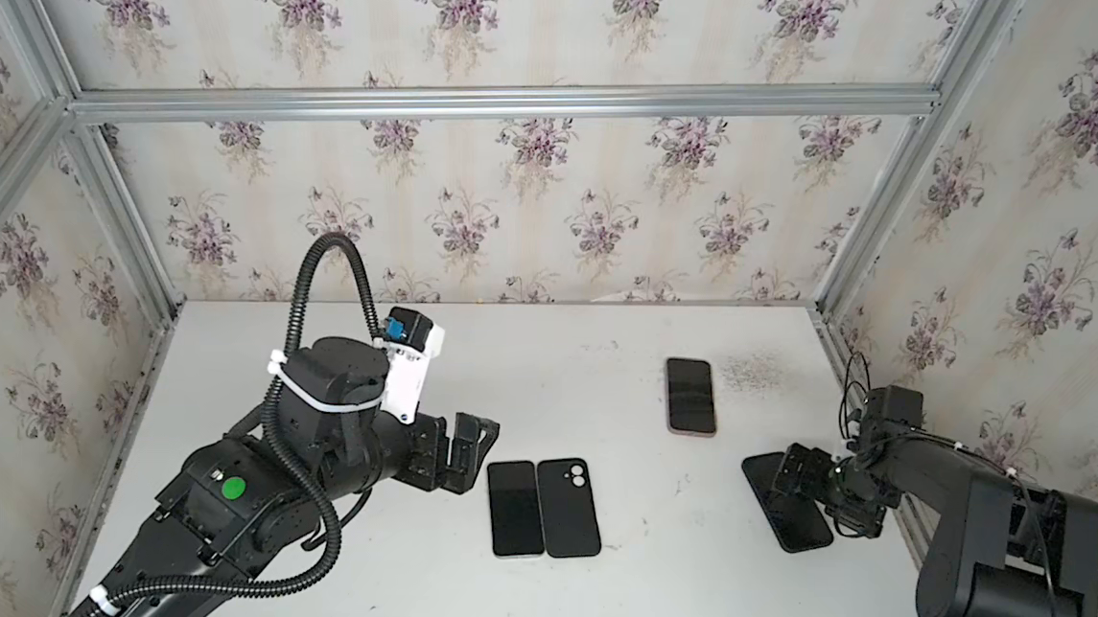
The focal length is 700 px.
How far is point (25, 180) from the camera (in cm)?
84.3
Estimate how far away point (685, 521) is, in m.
0.98
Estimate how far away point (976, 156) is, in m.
0.95
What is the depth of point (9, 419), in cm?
87.6
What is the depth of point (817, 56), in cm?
97.1
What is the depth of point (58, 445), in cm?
96.9
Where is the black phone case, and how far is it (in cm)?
(571, 513), 97.9 cm
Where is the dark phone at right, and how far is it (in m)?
(687, 380), 1.140 m
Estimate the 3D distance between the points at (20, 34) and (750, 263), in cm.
113.8
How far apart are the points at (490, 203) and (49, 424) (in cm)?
72.8
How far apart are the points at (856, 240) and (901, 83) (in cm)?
26.8
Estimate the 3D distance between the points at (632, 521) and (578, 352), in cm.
33.2
